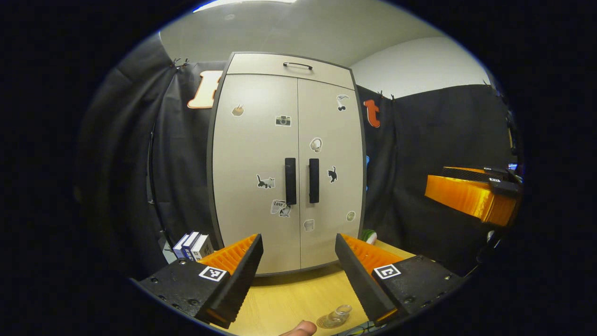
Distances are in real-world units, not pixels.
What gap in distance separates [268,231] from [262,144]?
0.283m

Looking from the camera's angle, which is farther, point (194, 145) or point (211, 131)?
point (194, 145)

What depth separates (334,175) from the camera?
0.464 metres

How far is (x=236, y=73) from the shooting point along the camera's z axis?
14.52 inches

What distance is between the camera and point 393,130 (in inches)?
40.04

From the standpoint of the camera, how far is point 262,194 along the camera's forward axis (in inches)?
15.64

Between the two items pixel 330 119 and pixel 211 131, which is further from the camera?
pixel 330 119

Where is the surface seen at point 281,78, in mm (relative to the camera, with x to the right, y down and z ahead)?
(-55, -335, 413)

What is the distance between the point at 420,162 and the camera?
0.875 meters

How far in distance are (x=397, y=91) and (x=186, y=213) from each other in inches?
87.82

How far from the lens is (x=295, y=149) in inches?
16.75

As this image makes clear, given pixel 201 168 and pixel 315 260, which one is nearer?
pixel 315 260

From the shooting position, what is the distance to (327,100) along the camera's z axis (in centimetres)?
45.9

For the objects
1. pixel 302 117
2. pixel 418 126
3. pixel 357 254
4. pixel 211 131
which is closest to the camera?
pixel 357 254

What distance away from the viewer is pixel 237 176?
14.84 inches

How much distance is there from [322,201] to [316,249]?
8.05 inches

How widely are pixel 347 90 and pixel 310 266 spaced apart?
77.8 cm

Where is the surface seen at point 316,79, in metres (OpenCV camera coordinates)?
(0.067, -0.363, 0.454)

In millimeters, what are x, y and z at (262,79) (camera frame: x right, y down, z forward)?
(-114, -319, 394)

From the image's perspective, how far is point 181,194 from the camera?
58.3cm

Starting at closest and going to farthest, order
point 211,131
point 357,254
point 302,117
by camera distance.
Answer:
point 357,254, point 211,131, point 302,117

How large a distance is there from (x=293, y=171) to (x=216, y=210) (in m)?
0.250

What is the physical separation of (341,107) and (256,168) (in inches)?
14.54
